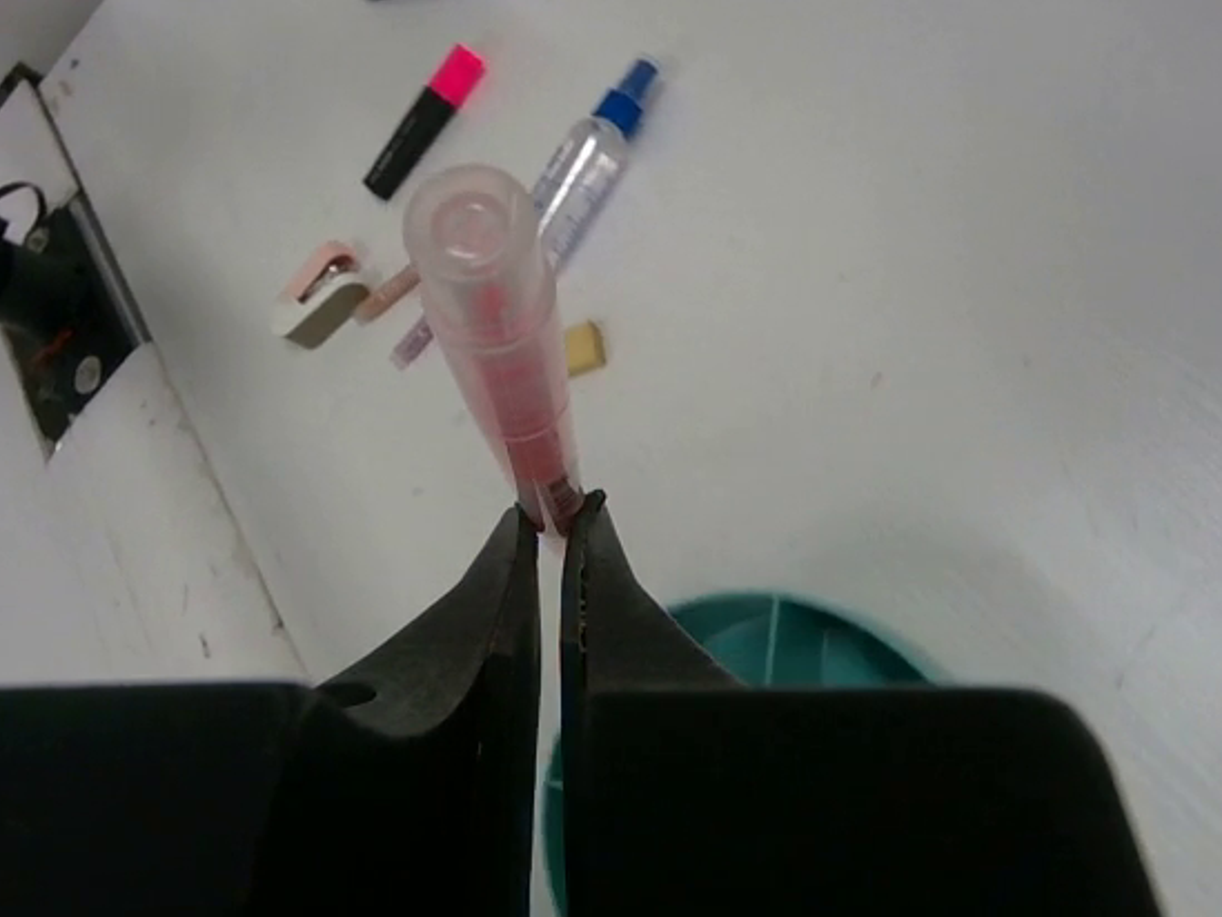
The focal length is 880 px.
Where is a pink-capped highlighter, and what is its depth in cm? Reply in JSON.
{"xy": [461, 72], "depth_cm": 53.3}
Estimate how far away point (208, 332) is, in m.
0.61
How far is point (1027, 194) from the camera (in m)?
0.37
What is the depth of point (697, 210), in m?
0.45
